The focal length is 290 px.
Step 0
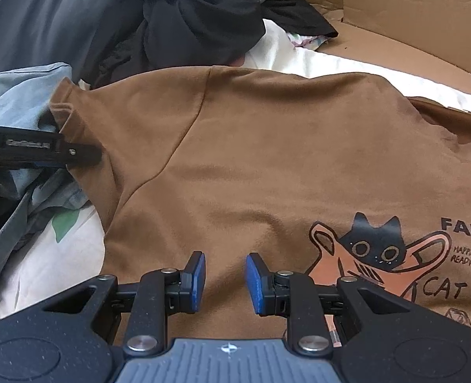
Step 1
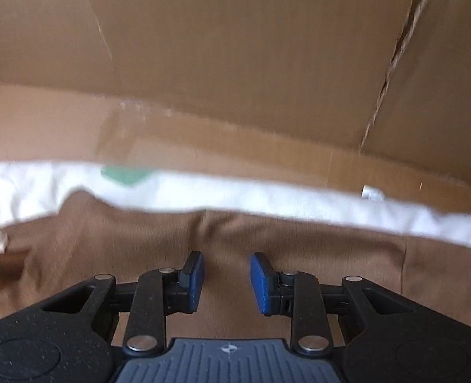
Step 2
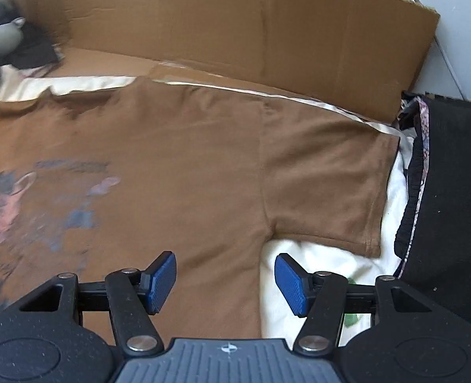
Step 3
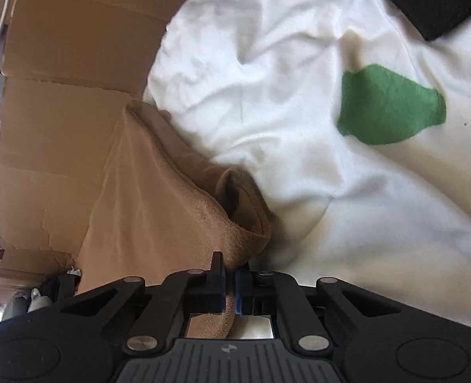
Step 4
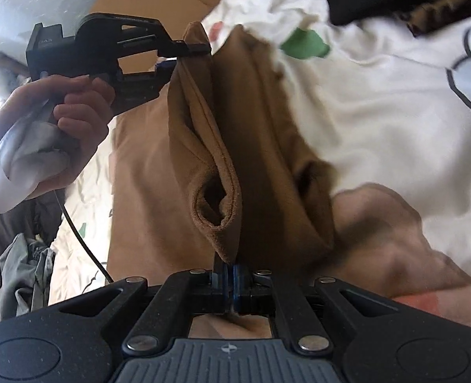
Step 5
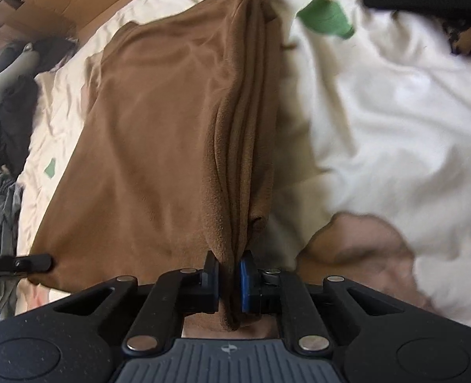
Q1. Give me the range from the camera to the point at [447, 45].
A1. Depth: 0.15 metres.

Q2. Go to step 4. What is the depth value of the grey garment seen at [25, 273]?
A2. Roughly 0.59 metres.

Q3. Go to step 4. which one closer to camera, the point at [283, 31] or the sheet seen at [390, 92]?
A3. Looks like the sheet seen at [390, 92].

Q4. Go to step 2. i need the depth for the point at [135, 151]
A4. 0.37 metres from the camera.

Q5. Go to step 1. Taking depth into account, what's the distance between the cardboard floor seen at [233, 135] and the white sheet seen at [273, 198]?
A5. 0.07 metres or so.

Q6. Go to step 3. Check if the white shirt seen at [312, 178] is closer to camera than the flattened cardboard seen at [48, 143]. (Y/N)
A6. Y

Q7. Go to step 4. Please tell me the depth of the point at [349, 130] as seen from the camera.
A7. Roughly 0.18 metres from the viewpoint.

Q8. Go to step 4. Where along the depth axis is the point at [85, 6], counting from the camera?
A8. Roughly 0.56 metres from the viewpoint.

